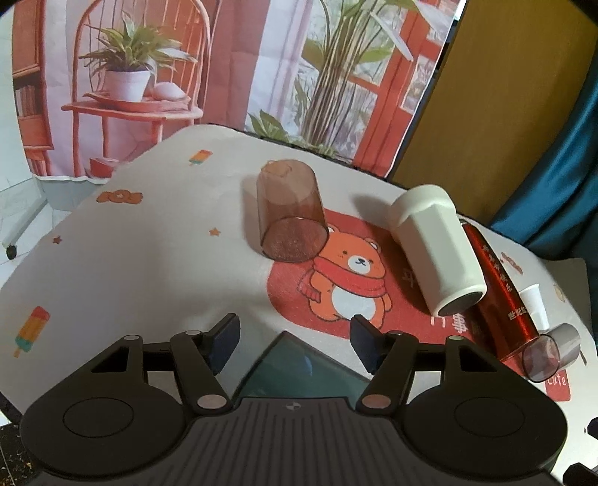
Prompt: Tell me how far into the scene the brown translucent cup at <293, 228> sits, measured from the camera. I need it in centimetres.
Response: 24.9 cm

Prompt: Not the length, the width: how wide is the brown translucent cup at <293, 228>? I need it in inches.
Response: 2.4 in

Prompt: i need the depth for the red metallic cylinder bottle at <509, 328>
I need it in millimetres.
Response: 232 mm

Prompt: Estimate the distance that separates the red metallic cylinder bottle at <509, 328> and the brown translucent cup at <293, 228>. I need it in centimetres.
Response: 26.1 cm

